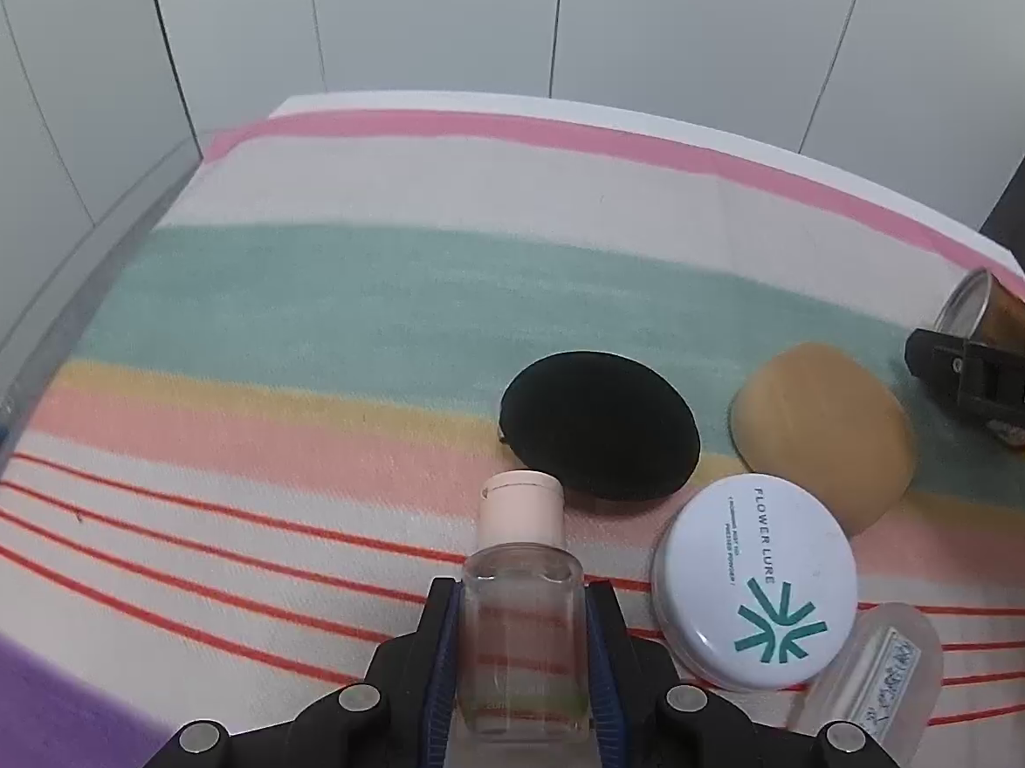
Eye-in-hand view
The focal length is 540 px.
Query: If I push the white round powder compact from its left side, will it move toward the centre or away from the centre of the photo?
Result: away from the centre
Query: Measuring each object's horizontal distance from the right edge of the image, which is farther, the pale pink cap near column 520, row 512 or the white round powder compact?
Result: the pale pink cap
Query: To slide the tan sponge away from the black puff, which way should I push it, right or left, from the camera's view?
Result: right
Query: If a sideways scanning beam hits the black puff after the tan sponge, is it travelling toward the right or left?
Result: left
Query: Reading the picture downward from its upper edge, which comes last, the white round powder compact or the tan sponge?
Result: the white round powder compact
